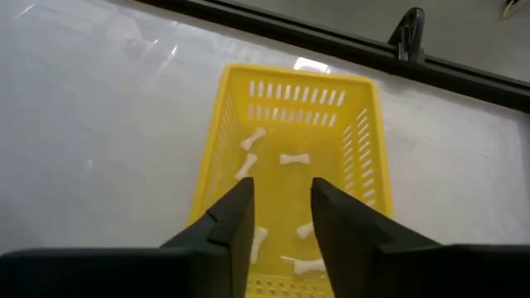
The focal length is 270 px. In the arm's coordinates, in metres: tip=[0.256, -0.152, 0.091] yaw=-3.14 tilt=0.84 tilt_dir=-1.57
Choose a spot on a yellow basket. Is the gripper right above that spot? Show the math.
Yellow basket: at (363, 157)
Where the gripper would land: (277, 234)
Gap right in the image: about 0.060 m
Gap up in the image: about 0.048 m
Image right, in the arm's axes = (cos(yaw), sin(yaw)) = (cos(-3.14), sin(-3.14)) = (-1.000, -0.002)
Image up, in the arm's axes = (-sin(yaw), cos(yaw)) = (0.002, -1.000)
Move = gap right * image right + gap up * image up = 0.060 * (-1.000, -0.002) + 0.048 * (0.002, -1.000) = (-0.060, -0.048) m
New position = tip + move = (0.256, -0.152) + (-0.060, -0.048) = (0.196, -0.200) m
Distance to move = sqrt((-0.060)^2 + (-0.048)^2) = 0.077 m
Lined up (within 0.02 m)? 0.077 >= 0.02, so no
